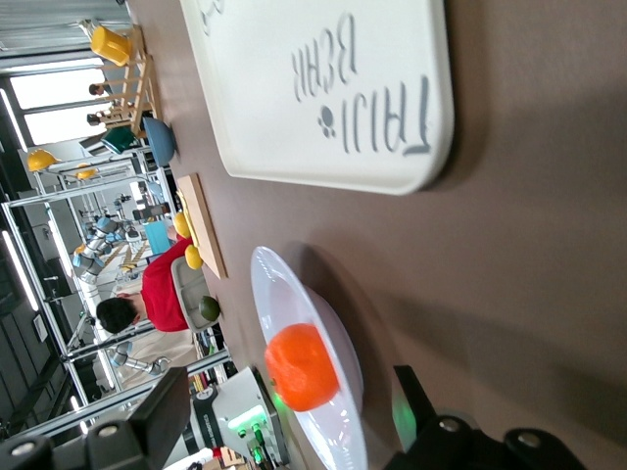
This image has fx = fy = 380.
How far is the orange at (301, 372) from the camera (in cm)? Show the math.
Real size ≈ 6.9 cm
Edge pixels: (284, 328), (315, 406)
Size in the image = sqrt((315 - 284)^2 + (406 - 328)^2) = 84 px
Distance = focal length * real size / size in the image = 380 * 6.9 / 84 = 31.2 cm
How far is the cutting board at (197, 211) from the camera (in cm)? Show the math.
Real size ≈ 24.0 cm
Edge pixels: (186, 175), (219, 277)
Size in the image = sqrt((219 - 186)^2 + (277 - 175)^2) = 107 px
Distance = focal length * real size / size in the image = 380 * 24.0 / 107 = 85.2 cm
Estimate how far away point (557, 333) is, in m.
0.132
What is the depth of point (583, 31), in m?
0.100
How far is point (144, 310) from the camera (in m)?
2.012
